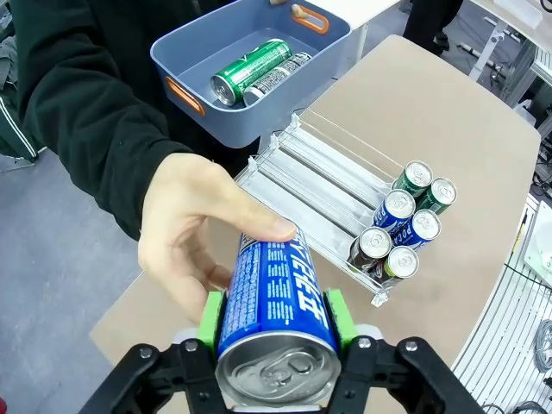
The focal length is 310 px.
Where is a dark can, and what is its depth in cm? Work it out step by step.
Pixel: (371, 246)
Edge pixels: (357, 237), (379, 259)
Size in pixels = sqrt((379 - 357)^2 + (259 - 237)^2) = 31 px
Physical size ≈ 4.9 cm
Distance = focal length * physical size / size in pixels = 310 * 4.9 / 31 = 49.0 cm
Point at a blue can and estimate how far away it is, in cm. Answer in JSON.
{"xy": [398, 207], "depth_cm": 46.8}
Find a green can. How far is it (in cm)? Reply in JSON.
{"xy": [228, 82], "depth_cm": 39.7}
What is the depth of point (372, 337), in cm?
10.3
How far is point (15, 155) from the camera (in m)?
1.49
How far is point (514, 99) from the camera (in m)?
1.37
